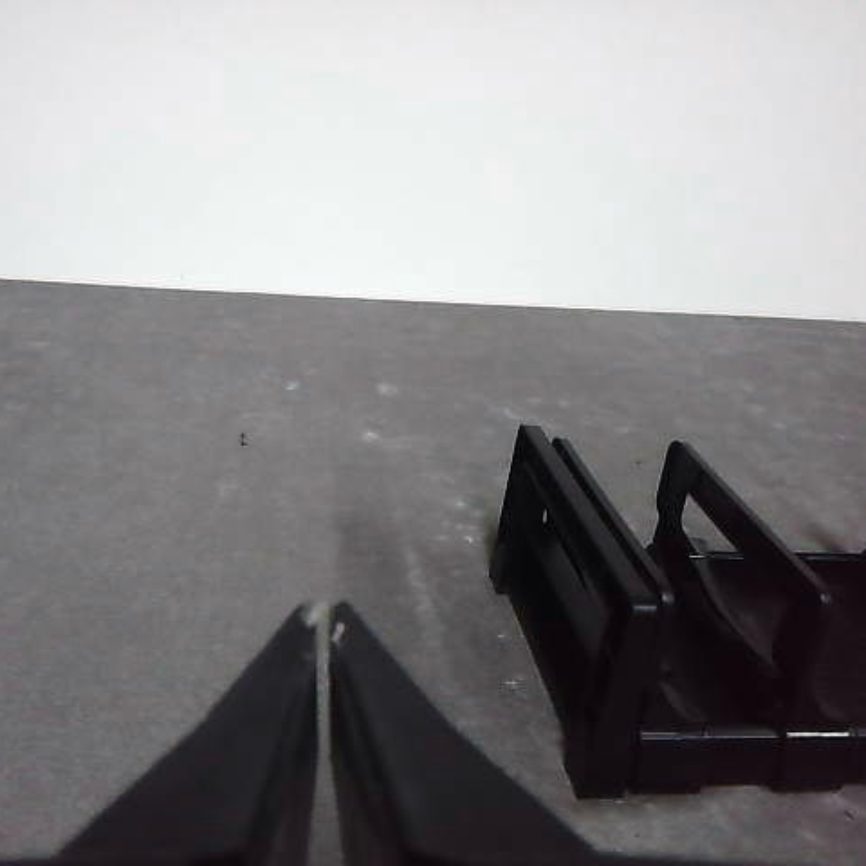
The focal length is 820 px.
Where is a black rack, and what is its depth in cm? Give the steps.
Position in the image: (697, 666)
Endpoints: (689, 446), (689, 789)
Size in the image = 789 − 446 = 343 px
True size ≈ 13.3 cm
Depth = focal length × true size / size in the image = 820 × 13.3 / 343 = 31.8 cm
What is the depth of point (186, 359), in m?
0.584
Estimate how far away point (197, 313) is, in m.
0.672
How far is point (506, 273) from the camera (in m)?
0.715
